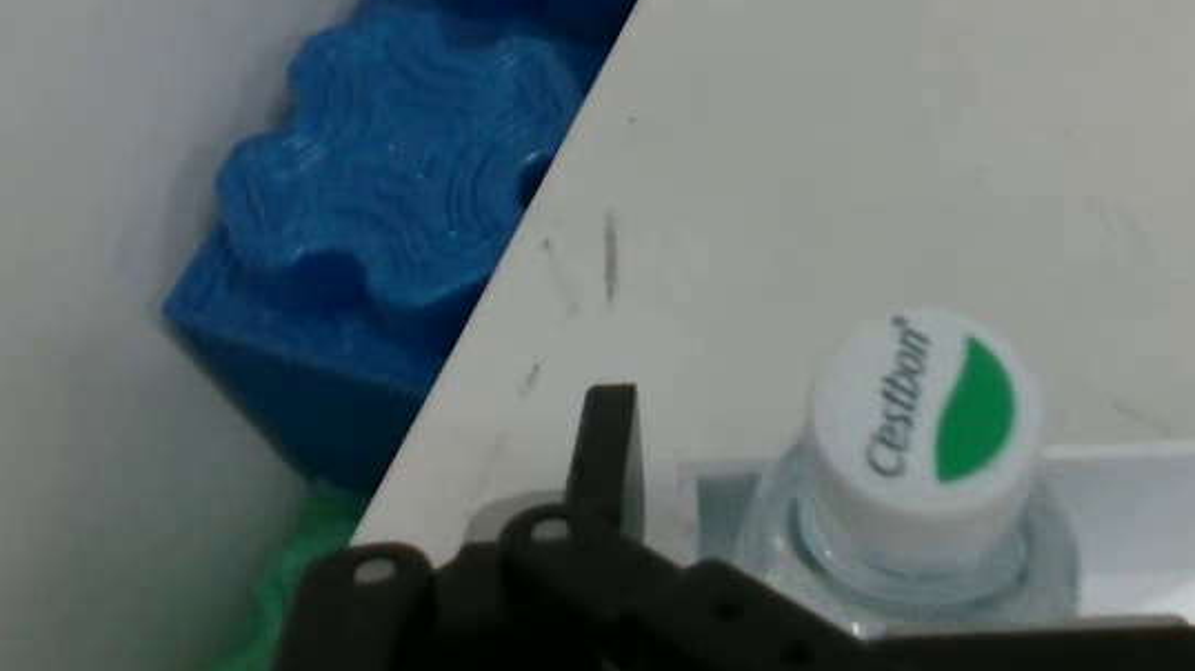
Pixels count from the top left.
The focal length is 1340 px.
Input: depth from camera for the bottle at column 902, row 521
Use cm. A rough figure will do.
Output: Roughly 17 centimeters.
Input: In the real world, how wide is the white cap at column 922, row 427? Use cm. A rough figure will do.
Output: Roughly 3 centimeters.
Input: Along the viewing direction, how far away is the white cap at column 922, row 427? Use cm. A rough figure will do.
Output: Roughly 18 centimeters.
